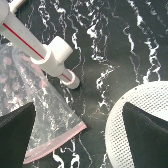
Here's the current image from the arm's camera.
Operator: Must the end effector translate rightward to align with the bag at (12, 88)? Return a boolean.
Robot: false
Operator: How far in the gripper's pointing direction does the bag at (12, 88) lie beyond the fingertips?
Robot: 16.5 cm
